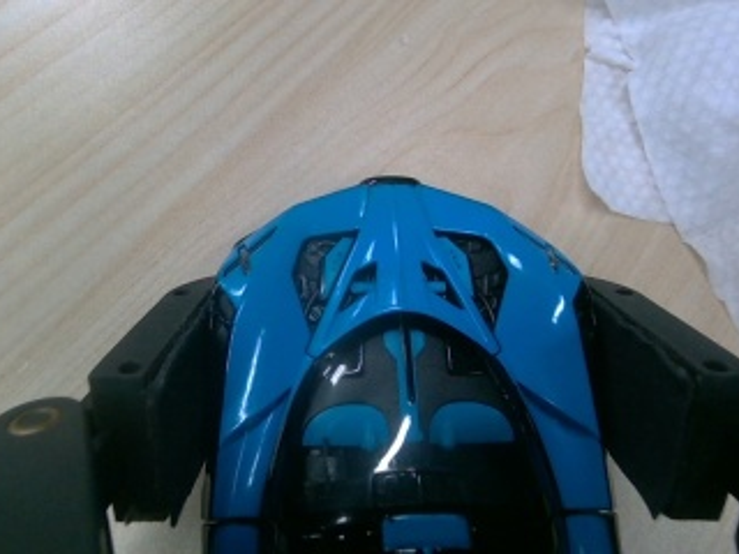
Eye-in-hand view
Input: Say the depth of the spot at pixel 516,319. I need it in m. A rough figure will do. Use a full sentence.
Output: Measured from the camera, the spot at pixel 516,319 is 0.08m away.
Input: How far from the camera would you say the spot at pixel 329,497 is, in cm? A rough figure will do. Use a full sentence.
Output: The z-distance from the camera to the spot at pixel 329,497 is 7cm.
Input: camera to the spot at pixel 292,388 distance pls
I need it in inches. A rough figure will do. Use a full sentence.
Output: From the lens, the spot at pixel 292,388 is about 3in away.
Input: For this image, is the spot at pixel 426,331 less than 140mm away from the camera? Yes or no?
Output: Yes
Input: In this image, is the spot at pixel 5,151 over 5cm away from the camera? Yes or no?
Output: Yes
